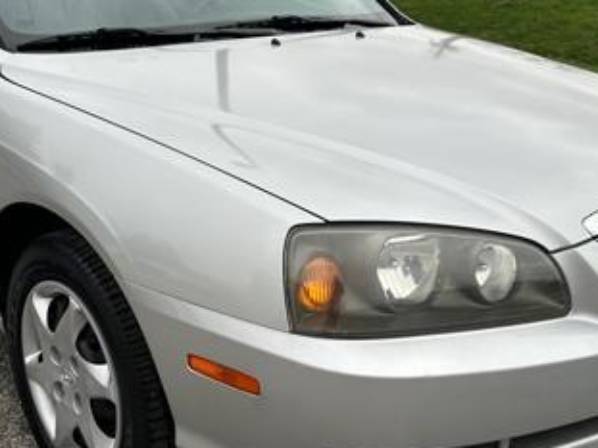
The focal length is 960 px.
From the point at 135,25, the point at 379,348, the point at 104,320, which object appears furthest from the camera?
the point at 135,25

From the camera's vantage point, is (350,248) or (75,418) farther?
(75,418)

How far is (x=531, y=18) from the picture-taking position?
12.3 m

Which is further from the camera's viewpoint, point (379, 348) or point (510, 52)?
point (510, 52)

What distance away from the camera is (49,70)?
2417mm

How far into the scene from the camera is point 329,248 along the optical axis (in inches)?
70.3

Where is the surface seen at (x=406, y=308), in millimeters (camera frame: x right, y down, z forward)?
(196, 156, 1794)

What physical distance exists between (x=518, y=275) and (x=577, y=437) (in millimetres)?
361

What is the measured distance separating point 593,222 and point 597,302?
163 millimetres

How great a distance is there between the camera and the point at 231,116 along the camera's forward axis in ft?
6.99

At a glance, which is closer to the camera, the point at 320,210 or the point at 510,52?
the point at 320,210

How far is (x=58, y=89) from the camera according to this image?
7.59ft

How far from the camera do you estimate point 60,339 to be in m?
2.31

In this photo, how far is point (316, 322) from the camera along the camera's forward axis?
1.77 m

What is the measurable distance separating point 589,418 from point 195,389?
77 centimetres

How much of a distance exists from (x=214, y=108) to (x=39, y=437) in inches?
40.1

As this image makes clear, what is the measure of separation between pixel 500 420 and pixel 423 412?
6.3 inches

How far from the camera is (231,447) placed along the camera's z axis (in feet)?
6.28

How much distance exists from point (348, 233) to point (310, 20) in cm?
148

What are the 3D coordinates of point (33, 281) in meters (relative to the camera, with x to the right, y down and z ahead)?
(-0.66, 0.14, 2.34)

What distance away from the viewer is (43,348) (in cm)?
241

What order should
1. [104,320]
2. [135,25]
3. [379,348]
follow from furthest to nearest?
[135,25]
[104,320]
[379,348]

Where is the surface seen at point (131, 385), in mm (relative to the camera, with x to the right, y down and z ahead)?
(-359, 346, 2042)
